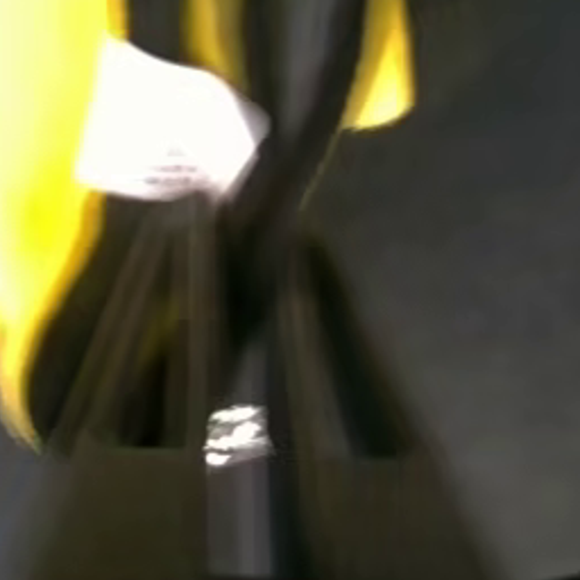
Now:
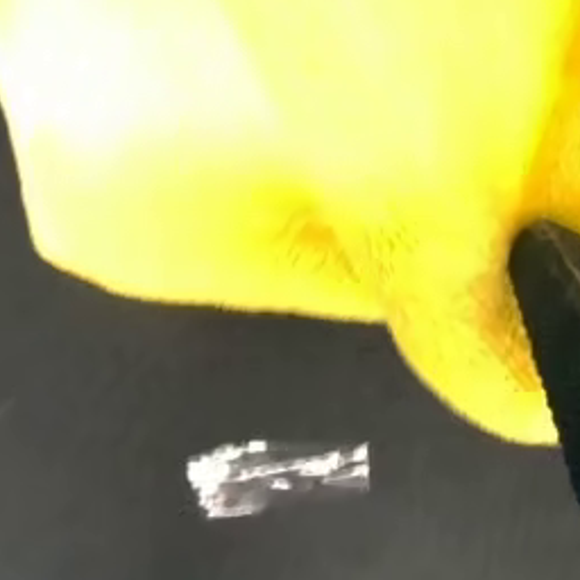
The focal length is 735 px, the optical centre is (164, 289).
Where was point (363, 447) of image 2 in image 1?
[253, 409]
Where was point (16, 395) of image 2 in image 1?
out of view
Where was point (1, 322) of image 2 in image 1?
out of view
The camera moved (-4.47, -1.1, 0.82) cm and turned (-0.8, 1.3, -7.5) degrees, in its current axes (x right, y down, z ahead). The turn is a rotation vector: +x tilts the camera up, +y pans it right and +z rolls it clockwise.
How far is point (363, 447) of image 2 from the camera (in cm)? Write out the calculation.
In image 1: (253, 409)
Lens distortion: small
Without the rotation = (253, 409) rotated by (0.8, -1.3, 7.5) degrees = (220, 408)
Parallax in x = 220 − 363 = -143 px
Pixels from centre = 220 − 164 = 56 px
Depth = (focal length × move right − pixels from centre × move ahead) ÷ parallax = (735 × (-4.47) − 56 × 0.82) ÷ (-143) = (-3285.45 − 45.92) ÷ (-143) = -3331.37 ÷ (-143) = 23.3 cm
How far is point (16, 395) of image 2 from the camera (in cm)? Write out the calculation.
In image 1: out of view, so can't triangulate
Depth by eye ≈ 22.3 cm
